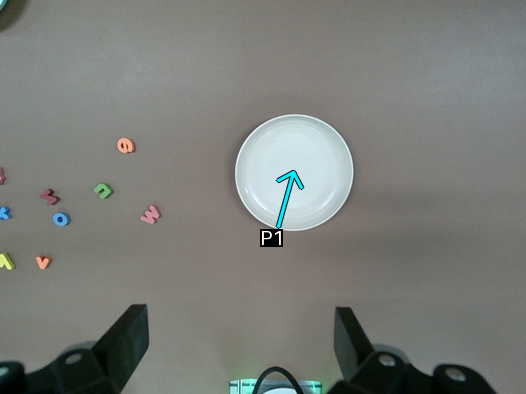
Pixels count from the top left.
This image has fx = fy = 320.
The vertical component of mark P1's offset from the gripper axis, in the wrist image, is 5.8 centimeters up.
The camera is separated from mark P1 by 55.5 centimeters.
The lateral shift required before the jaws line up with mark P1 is 6.5 centimeters right.
